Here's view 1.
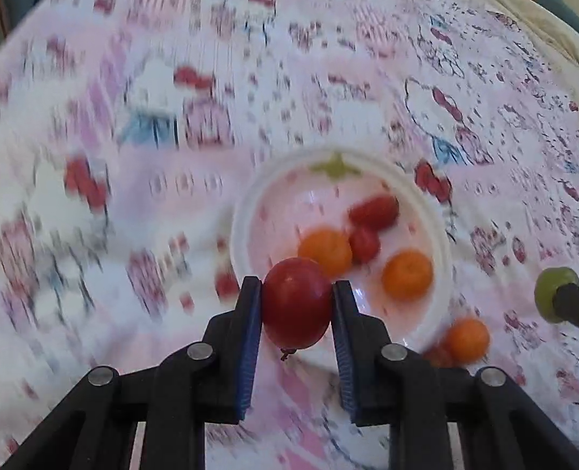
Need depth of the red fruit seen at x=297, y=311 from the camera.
4.5 inches
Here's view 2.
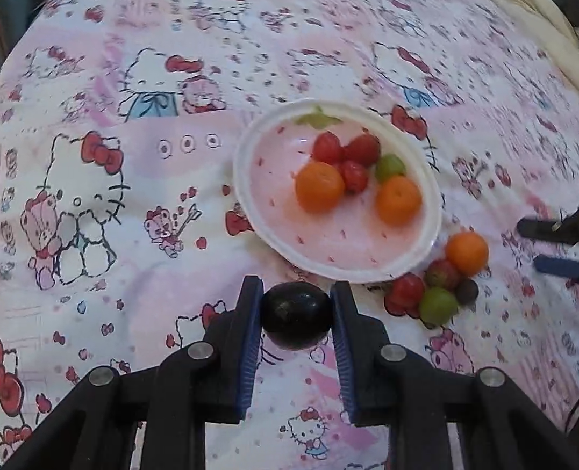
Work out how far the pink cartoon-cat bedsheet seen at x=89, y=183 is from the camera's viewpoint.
9.2 inches
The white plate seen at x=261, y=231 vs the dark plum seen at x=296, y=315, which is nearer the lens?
the dark plum
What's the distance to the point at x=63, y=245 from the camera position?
8.6 inches
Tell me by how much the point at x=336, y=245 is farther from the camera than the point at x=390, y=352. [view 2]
8.0 inches
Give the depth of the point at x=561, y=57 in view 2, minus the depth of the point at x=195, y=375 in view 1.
18.0 inches
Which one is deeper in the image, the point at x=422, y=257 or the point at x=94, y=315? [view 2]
the point at x=422, y=257
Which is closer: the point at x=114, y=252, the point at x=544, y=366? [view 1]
the point at x=114, y=252
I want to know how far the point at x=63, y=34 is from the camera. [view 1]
9.2 inches
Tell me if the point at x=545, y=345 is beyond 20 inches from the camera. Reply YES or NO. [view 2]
NO
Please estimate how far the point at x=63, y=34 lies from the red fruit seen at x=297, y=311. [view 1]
13.8 inches
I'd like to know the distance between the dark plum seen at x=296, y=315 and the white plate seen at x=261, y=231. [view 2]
5.6 inches
